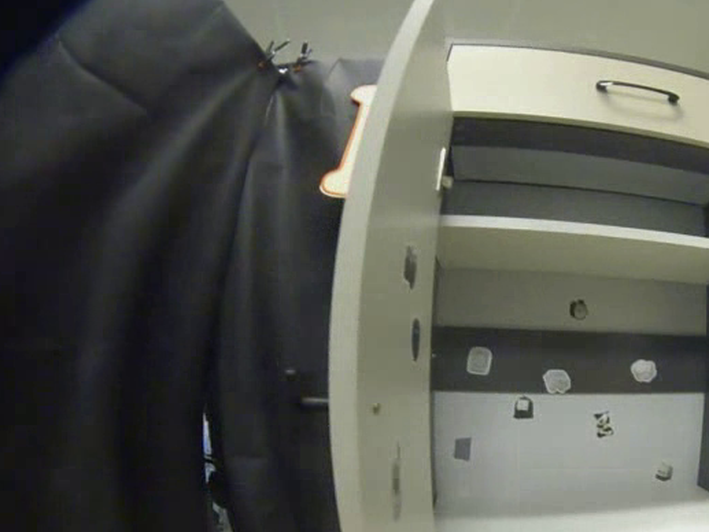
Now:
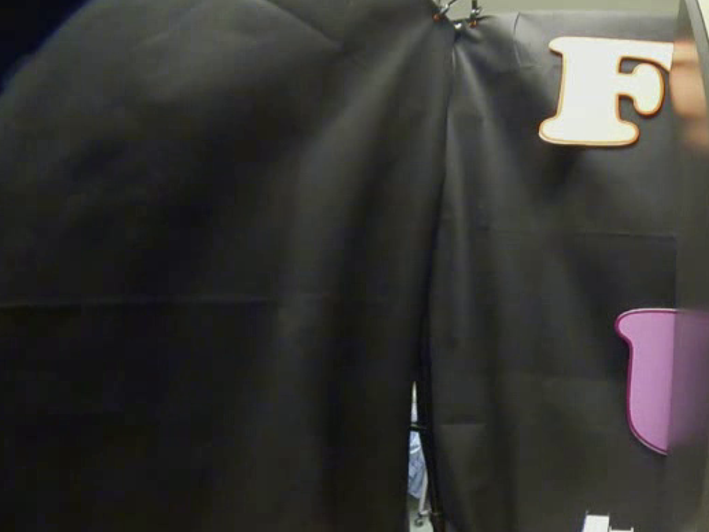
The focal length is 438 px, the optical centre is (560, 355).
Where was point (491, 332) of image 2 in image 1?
[268, 374]
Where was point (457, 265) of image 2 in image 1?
[239, 311]
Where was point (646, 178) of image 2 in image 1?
hidden
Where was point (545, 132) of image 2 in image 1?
[325, 184]
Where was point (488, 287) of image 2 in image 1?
[266, 332]
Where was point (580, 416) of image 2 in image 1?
hidden
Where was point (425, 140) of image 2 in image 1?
[221, 193]
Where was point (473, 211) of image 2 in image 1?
[257, 260]
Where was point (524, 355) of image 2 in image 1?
[297, 396]
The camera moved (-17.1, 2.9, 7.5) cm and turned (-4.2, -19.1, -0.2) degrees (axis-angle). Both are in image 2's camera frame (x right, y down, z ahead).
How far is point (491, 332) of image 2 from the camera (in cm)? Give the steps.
Match in image 1: (268, 374)
Lens distortion: too large to triangulate
Depth ≈ 77.2 cm
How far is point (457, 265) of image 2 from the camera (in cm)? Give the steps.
Match in image 1: (239, 311)
Lens distortion: too large to triangulate
Depth ≈ 72.9 cm
